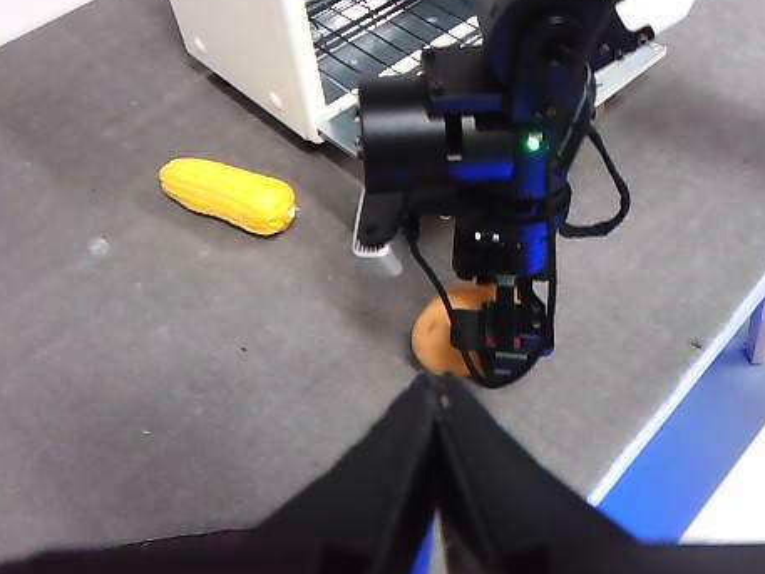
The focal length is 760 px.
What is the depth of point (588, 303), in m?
0.570
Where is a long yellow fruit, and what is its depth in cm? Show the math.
Position in the image: (256, 201)
Edges: (220, 218), (234, 168)
Size in the image = √((234 − 220)² + (218 − 168)²) = 52 px
Physical size ≈ 4.3 cm
Distance = focal length × physical size / size in the image = 760 × 4.3 / 52 = 62.8 cm
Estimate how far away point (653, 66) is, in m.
0.752
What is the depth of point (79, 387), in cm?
54.3
